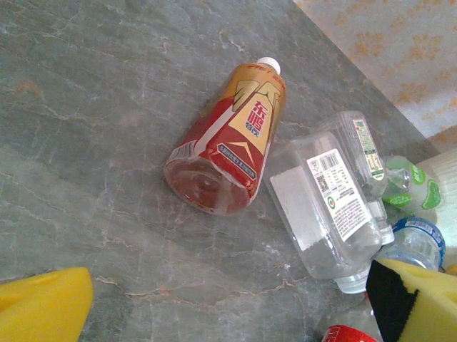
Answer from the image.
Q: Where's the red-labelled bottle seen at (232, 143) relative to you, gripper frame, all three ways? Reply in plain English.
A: Looks like 0 centimeters to the right, 0 centimeters up and 12 centimeters forward.
